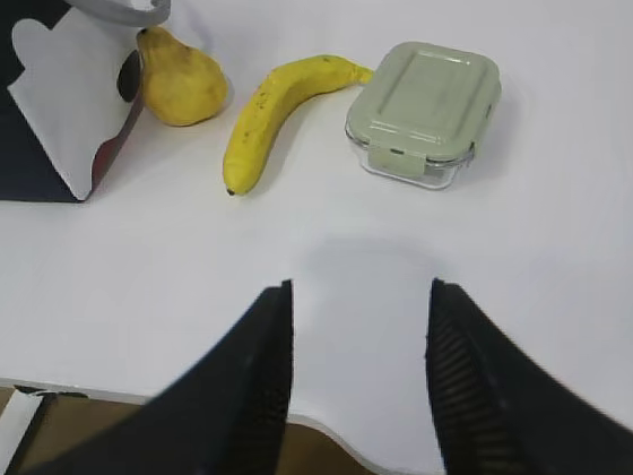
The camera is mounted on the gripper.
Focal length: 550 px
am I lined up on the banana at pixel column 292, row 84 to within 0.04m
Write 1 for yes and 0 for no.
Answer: 0
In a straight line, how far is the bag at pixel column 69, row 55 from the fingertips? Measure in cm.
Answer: That's about 37.7cm.
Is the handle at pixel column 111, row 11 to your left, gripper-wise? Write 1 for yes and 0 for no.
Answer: 1
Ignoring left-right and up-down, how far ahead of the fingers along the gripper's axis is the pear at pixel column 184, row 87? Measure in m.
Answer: 0.379m from the fingertips.
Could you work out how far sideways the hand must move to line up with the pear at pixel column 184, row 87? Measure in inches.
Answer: About 5.6in left, I think.
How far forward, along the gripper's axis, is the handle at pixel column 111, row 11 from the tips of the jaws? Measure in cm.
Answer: The handle at pixel column 111, row 11 is 33.2cm ahead.
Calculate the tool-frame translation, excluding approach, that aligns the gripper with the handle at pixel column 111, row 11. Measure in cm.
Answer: It's 17.3cm left and 3.4cm up.
